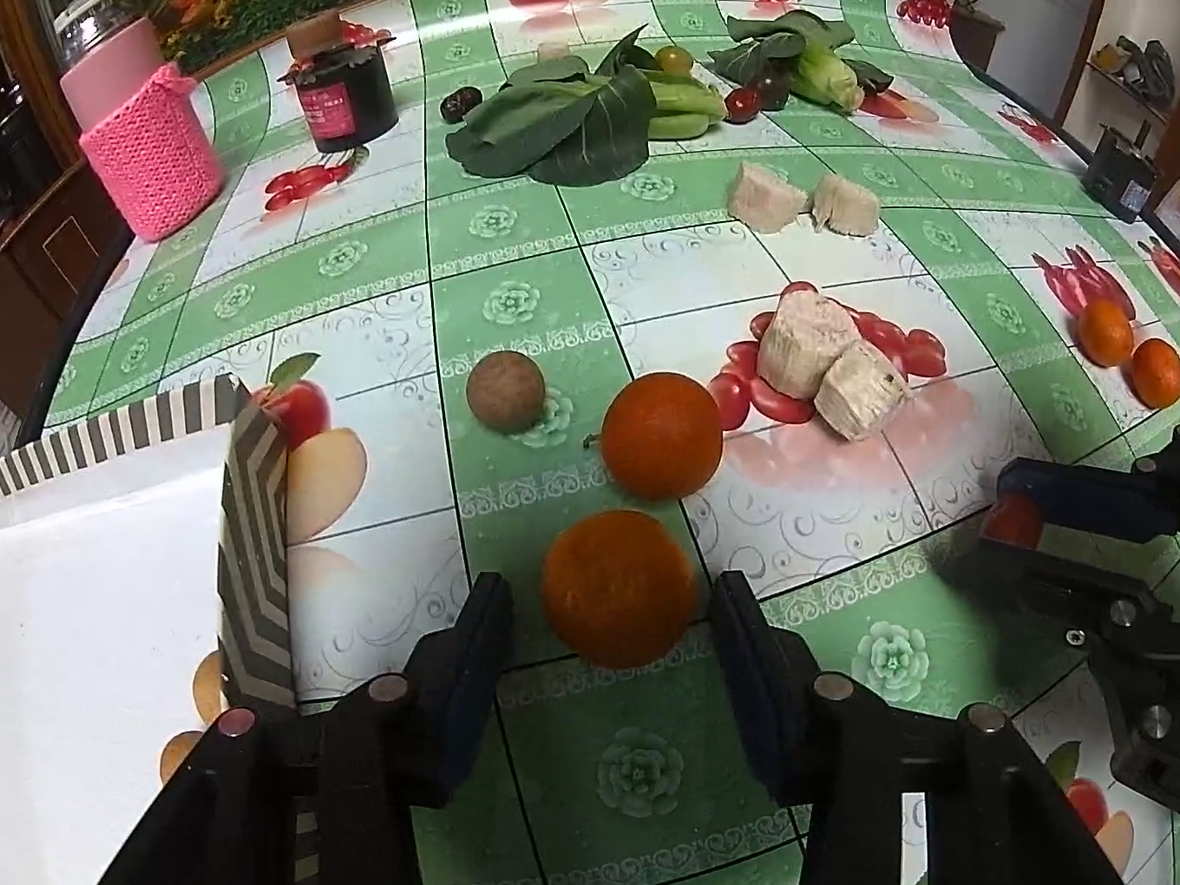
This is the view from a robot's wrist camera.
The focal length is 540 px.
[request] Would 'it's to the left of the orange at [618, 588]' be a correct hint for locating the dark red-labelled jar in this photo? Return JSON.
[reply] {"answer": "yes"}
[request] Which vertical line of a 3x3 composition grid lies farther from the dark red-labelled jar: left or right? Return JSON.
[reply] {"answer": "right"}
